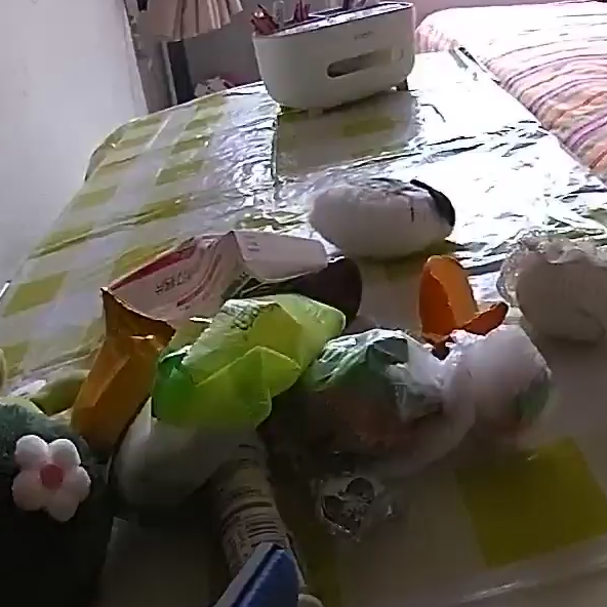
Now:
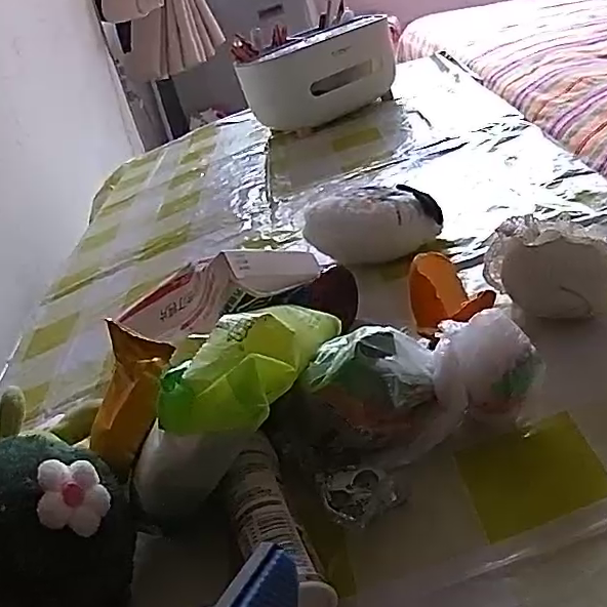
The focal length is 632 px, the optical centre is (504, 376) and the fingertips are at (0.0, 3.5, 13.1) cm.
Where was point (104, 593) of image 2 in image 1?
[74, 581]
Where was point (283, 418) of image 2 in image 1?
[279, 415]
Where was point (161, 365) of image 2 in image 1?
[157, 345]
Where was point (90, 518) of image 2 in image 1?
[68, 503]
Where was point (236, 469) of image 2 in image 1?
[227, 465]
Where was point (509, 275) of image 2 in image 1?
[524, 289]
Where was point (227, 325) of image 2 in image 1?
[232, 311]
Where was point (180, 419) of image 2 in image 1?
[175, 408]
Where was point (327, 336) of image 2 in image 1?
[333, 333]
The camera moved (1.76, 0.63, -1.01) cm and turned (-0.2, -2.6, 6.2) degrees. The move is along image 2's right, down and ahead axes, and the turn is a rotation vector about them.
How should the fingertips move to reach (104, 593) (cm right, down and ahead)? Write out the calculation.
Match in image 1: (74, 581)
Lens distortion: large, but it has little effect on this depth
With the camera's turn undone = (74, 581) rotated by (0.2, 2.6, -6.2) degrees = (139, 615)
Parallax in x = 139 − 104 = 35 px
Pixels from centre = 139 − 504 = -365 px
Depth = (focal length × move right − pixels from centre × move ahead) / parallax = (632 × 1.76 − (-365) × (-1.01)) / 35 = (1112.32 − 368.65) / 35 = 743.67 / 35 = 21.2 cm
Right of the camera ≈ -16.6 cm
Down from the camera ≈ 9.0 cm
From the fingertips = (right, down, depth) − fingertips = (-16.6, 9.0, 21.2) − (0.0, 3.5, 13.1) = (-16.6, 5.5, 8.1) cm
Between the fingers? no
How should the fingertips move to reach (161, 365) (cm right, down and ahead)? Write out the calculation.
Match in image 1: (157, 345)
Lens distortion: large, but it has little effect on this depth
With the camera's turn undone = (157, 345) rotated by (0.2, 2.6, -6.2) degrees = (192, 379)
Parallax in x = 192 − 161 = 31 px
Pixels from centre = 192 − 504 = -312 px
Depth = (focal length × move right − pixels from centre × move ahead) / parallax = (632 × 1.76 − (-312) × (-1.01)) / 31 = (1112.32 − 315.12) / 31 = 797.2 / 31 = 25.7 cm
Right of the camera ≈ -15.7 cm
Down from the camera ≈ -0.5 cm
From the fingertips = (right, down, depth) − fingertips = (-15.7, -0.5, 25.7) − (0.0, 3.5, 13.1) = (-15.7, -4.0, 12.6) cm
Between the fingers? no
